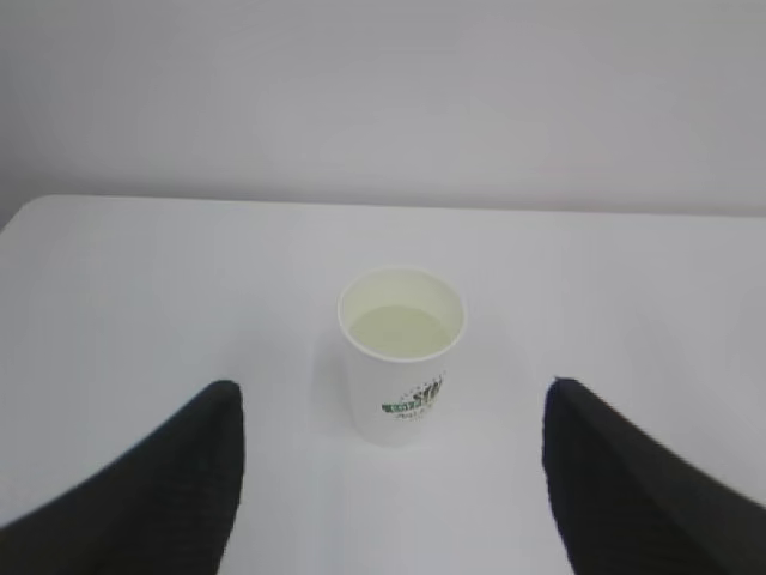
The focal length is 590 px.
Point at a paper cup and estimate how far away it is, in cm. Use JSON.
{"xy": [400, 314], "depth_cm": 42.2}
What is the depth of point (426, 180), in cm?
68.0
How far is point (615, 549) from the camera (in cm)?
8.9
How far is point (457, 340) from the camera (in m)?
0.362
